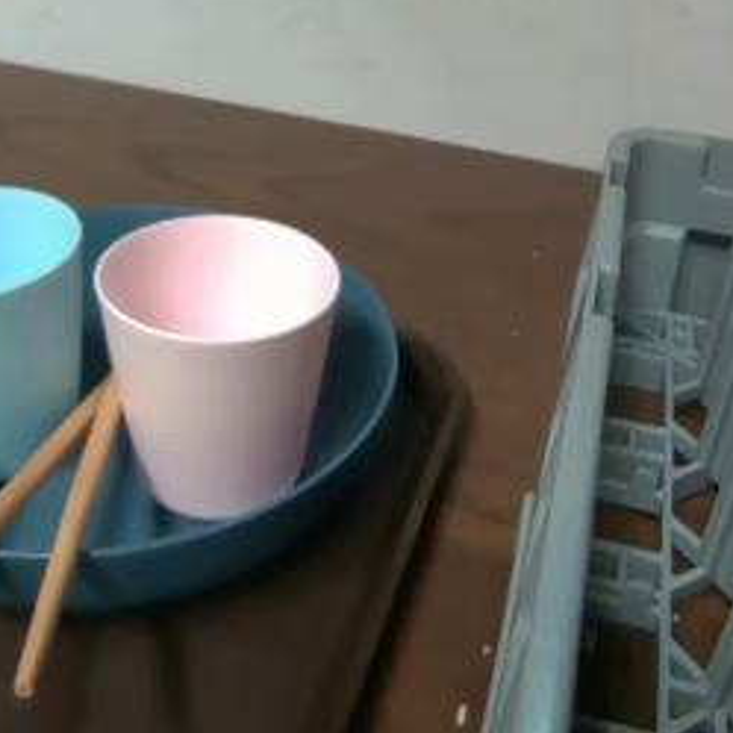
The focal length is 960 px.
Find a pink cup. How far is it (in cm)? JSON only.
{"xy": [219, 281], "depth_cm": 32.7}
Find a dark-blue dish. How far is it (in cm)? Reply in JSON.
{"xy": [160, 554], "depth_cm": 26.6}
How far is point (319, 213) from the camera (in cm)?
53.0
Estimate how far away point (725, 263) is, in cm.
40.5
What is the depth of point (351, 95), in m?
0.632
